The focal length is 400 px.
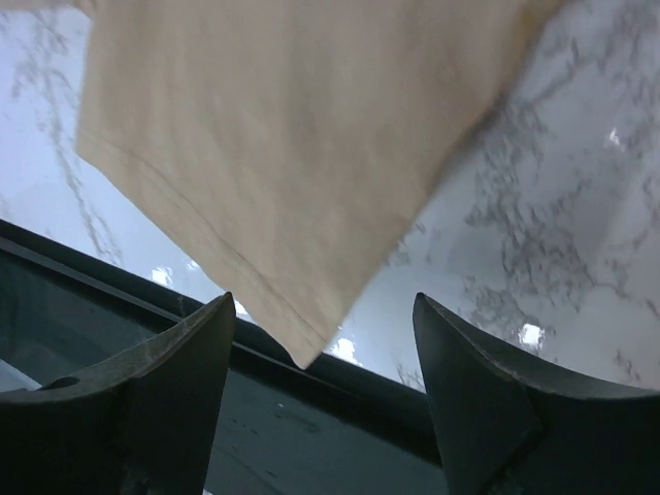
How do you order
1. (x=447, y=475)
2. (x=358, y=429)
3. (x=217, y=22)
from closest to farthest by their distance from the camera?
(x=447, y=475) < (x=217, y=22) < (x=358, y=429)

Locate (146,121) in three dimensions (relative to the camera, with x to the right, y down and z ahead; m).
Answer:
(-0.093, -0.065, 0.205)

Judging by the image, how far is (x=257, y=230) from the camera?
194mm

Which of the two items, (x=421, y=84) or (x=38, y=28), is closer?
(x=421, y=84)

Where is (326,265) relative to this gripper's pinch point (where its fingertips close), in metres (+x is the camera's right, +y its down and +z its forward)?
(0.001, -0.013, 0.033)

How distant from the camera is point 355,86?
15.0cm

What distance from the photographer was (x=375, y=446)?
7.89 inches

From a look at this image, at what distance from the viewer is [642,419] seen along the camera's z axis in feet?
0.15

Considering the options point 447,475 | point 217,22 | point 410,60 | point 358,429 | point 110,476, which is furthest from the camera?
point 358,429

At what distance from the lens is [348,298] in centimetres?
18.2

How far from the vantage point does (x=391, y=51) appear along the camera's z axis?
0.14 m

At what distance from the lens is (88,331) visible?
293 mm

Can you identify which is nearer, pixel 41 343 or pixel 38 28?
pixel 38 28

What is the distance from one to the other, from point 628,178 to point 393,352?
10.9cm

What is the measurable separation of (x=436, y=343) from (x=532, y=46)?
95 millimetres

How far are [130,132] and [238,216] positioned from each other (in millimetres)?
79

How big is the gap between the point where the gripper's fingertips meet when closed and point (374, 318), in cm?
3.9

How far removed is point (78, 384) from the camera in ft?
0.24

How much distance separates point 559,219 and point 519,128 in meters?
0.03

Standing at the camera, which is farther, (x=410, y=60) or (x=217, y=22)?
(x=217, y=22)

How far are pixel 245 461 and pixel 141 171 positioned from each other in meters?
0.18

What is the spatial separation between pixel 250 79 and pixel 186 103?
3.9 centimetres

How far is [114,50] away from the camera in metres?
0.20

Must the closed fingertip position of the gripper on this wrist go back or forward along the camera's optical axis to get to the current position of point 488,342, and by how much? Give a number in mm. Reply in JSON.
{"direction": "back", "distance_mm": 52}

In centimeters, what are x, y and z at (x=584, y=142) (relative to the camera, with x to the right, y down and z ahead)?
(7.9, -3.3, 12.3)

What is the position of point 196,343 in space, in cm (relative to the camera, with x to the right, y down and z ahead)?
(-3.4, 2.5, 10.4)

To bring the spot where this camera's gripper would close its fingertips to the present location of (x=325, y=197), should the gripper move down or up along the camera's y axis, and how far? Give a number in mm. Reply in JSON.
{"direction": "up", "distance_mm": 42}
